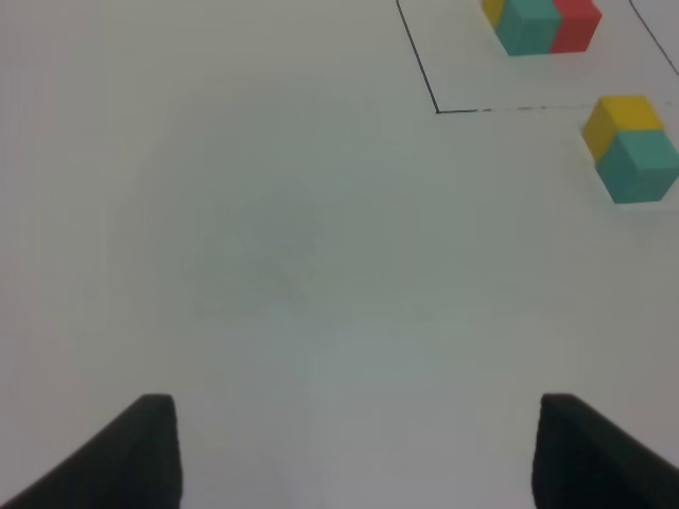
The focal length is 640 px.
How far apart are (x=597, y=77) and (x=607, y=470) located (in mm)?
552

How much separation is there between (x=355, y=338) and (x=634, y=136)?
26.1 centimetres

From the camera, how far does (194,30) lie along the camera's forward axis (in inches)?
22.23

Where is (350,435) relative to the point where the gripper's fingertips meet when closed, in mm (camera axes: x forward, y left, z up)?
(232, 0, -67)

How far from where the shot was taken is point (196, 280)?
409 millimetres

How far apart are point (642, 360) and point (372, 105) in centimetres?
27.8

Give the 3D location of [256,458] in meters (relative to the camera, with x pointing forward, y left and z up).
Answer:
(0.343, 0.047, -0.106)

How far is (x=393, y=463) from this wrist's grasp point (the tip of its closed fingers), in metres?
0.240

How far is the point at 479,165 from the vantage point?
1.628 feet

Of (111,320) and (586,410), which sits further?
(111,320)

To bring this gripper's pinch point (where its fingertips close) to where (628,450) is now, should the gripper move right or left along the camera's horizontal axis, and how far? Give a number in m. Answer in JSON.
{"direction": "right", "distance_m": 0.039}

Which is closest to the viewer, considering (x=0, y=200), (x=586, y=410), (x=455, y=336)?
(x=586, y=410)

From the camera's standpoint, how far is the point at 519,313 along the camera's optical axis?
0.417 m

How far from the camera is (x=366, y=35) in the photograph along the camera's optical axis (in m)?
0.585

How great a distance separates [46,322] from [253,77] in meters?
0.262

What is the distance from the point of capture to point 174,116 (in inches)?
19.61

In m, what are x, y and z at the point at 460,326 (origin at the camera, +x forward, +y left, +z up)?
(0.406, -0.073, -0.043)

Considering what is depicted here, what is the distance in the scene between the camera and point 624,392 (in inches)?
15.27

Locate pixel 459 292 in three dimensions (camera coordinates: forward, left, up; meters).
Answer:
(0.422, -0.075, -0.022)

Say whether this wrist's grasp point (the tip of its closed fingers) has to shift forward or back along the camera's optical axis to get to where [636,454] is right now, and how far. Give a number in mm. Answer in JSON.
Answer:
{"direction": "back", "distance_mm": 27}

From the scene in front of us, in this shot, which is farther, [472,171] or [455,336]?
[472,171]

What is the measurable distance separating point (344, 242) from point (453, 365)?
0.368 ft

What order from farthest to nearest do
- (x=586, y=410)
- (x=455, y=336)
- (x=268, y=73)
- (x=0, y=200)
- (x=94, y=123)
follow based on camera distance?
(x=268, y=73) > (x=94, y=123) > (x=0, y=200) > (x=455, y=336) > (x=586, y=410)

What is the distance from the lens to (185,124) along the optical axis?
494 mm

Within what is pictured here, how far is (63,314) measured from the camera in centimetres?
38.5

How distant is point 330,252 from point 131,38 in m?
0.276

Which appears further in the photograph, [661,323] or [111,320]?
[661,323]
